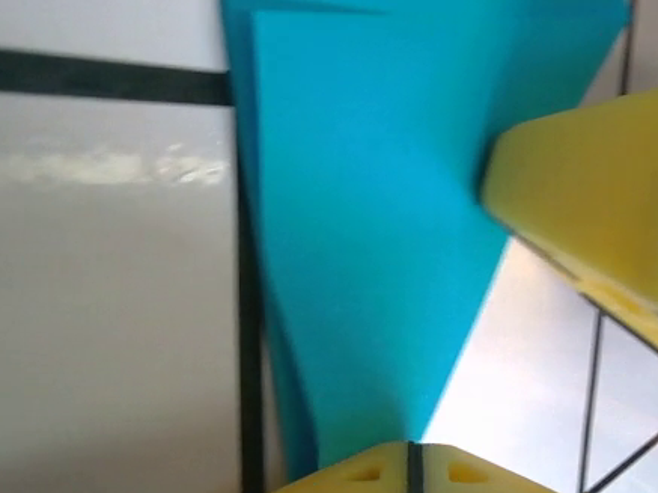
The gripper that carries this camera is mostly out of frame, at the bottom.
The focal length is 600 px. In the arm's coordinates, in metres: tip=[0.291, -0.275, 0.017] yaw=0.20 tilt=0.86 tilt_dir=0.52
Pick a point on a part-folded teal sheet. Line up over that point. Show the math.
Part-folded teal sheet: pixel (404, 26)
Where the gripper would land: (380, 455)
Gap right in the image ≈ 0.004 m
Gap up in the image ≈ 0.067 m
Image right, in the arm's axes = (cos(yaw), sin(yaw)) = (cos(0.20), sin(0.20)) = (0.980, 0.199)
Image up, in the arm's axes = (-sin(yaw), cos(yaw)) = (-0.199, 0.980)
Move = gap right × image right + gap up × image up = 0.004 × (0.980, 0.199) + 0.067 × (-0.199, 0.980) = (-0.009, 0.066) m
New position = tip + move = (0.291, -0.275) + (-0.009, 0.066) = (0.282, -0.209) m
Distance to move = √((-0.009)² + 0.066²) = 0.067 m
Already lined up (within 0.02 m)? 0.067 ≥ 0.02, so no
